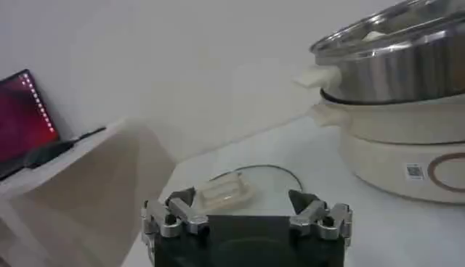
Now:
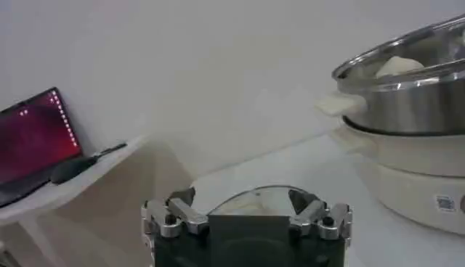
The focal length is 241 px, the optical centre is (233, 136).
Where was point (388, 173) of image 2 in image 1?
[363, 145]
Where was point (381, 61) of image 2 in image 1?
[359, 37]
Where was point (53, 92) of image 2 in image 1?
[25, 75]
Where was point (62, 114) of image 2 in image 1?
[36, 99]
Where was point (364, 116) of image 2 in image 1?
[340, 87]
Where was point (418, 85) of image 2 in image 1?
[390, 50]
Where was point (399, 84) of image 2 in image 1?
[373, 51]
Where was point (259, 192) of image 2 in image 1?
[240, 172]
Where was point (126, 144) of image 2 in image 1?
[105, 128]
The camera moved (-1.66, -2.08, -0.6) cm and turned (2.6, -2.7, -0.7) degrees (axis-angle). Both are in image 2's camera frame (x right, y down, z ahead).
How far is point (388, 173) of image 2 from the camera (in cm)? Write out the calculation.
Match in image 1: (363, 145)
Lens distortion: small
Corrected for the turn = (363, 145) rotated by (-2.6, 2.7, 0.7) degrees = (378, 158)
Disparity in y = 158 − 173 = -15 px
Pixels from centre = 158 − 136 = 22 px
Depth = (focal length × move down − pixels from centre × move ahead) ÷ disparity = (241 × (-2.08) − 22 × (-0.6)) ÷ (-15) = (-501.28 − (-13.2)) ÷ (-15) = -488.08 ÷ (-15) = 32.5 cm
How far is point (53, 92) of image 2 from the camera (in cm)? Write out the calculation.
Match in image 1: (25, 75)
Lens distortion: small
Corrected for the turn = (25, 75) rotated by (-2.6, 2.7, 0.7) degrees = (47, 86)
Disparity in x = 47 − 53 = -6 px, too small to triangulate
Estimated depth ≈ 82.6 cm
